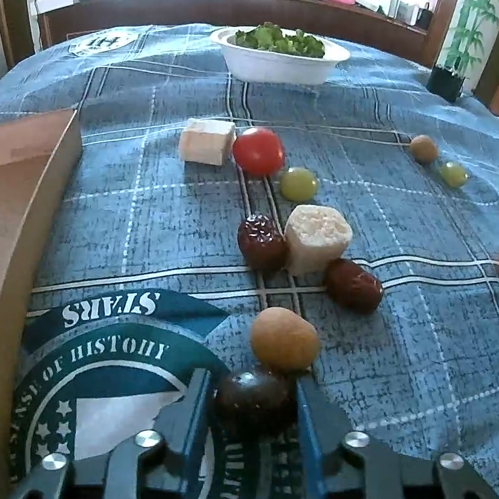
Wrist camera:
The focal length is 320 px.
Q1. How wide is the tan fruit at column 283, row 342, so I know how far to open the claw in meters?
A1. I'd say 0.028 m.

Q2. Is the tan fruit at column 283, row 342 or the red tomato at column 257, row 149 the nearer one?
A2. The nearer one is the tan fruit.

